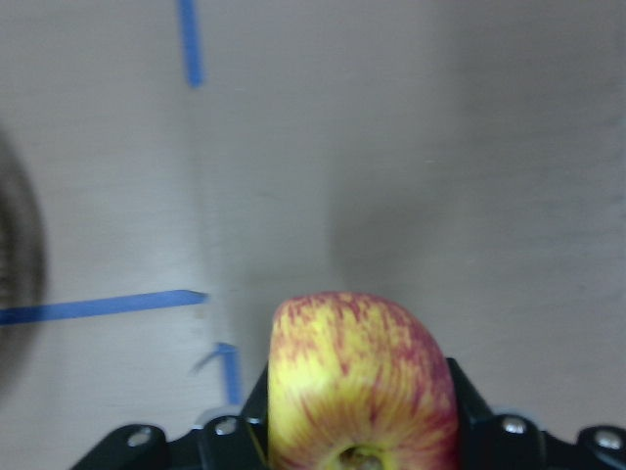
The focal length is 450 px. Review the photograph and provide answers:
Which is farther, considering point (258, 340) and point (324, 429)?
point (258, 340)

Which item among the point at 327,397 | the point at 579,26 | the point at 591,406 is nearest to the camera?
the point at 327,397

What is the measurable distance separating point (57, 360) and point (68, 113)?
145 millimetres

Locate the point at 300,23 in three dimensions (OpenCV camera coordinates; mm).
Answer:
(-9, -113, 242)

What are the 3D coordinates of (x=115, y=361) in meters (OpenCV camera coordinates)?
(-0.119, 0.076, 0.268)

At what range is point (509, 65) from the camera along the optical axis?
0.794 ft

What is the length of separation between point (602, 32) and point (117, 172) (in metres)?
0.274

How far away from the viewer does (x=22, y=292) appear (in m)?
0.264

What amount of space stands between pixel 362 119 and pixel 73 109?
0.160m

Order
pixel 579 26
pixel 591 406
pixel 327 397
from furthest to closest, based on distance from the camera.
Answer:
pixel 591 406
pixel 579 26
pixel 327 397

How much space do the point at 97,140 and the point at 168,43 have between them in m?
0.067

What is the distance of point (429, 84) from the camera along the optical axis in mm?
244

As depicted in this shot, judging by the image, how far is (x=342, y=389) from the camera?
0.113 metres

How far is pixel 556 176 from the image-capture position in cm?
24.9

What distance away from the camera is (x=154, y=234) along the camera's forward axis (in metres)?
0.258

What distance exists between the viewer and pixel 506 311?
10.19 inches

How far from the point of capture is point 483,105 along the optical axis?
0.245 m

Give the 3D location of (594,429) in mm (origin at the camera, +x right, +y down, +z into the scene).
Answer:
(67, 47, 108)

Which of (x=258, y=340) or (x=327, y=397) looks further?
(x=258, y=340)

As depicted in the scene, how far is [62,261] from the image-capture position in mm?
261

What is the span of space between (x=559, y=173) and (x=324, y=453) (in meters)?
0.208

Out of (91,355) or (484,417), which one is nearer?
(484,417)

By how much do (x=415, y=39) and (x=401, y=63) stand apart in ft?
0.046
